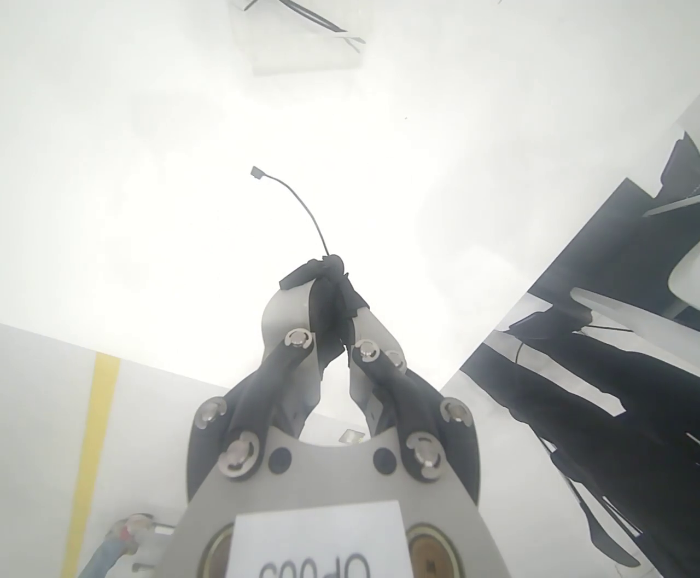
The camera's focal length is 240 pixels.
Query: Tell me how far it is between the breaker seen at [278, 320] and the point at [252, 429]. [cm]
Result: I'd need a view that shows the breaker, and this one doesn't.
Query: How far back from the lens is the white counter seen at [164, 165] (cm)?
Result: It's about 22.8 centimetres away.
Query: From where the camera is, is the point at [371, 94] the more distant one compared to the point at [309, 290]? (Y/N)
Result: Y.
